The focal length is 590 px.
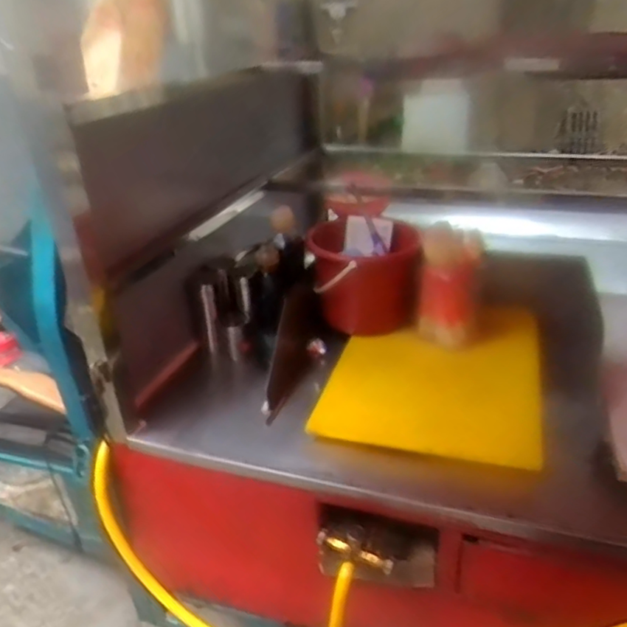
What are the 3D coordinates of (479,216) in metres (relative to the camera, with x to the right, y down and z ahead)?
(0.567, -0.331, 2.001)

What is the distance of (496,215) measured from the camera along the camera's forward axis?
198.1 cm

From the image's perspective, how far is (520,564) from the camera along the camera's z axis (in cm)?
78.3

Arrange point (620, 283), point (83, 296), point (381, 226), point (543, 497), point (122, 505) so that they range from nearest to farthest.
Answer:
1. point (543, 497)
2. point (83, 296)
3. point (122, 505)
4. point (381, 226)
5. point (620, 283)

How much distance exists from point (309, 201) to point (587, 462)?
44.44 inches

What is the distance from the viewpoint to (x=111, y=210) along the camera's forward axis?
129.4cm

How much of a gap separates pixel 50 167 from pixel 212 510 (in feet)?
1.84

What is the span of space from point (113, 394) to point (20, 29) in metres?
0.51

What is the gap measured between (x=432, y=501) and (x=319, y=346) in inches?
16.23

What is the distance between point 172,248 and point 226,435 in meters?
0.50

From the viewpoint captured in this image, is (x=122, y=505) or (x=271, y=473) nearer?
(x=271, y=473)

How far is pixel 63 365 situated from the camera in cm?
89.6

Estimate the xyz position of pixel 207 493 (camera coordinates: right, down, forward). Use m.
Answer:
(-0.166, 0.283, 0.922)

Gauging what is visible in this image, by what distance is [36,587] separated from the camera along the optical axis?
164.7 cm

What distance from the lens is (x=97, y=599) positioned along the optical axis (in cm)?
161.2

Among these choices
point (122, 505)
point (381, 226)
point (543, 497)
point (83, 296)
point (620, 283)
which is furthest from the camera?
point (620, 283)

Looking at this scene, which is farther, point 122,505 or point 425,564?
point 122,505

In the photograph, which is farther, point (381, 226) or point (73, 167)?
point (381, 226)

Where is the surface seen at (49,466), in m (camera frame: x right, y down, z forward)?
(-0.525, 0.305, 1.169)

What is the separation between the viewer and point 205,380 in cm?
120.1

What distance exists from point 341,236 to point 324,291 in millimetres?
129

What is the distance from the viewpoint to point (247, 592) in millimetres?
1011

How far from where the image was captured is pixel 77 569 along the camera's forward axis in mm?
1701
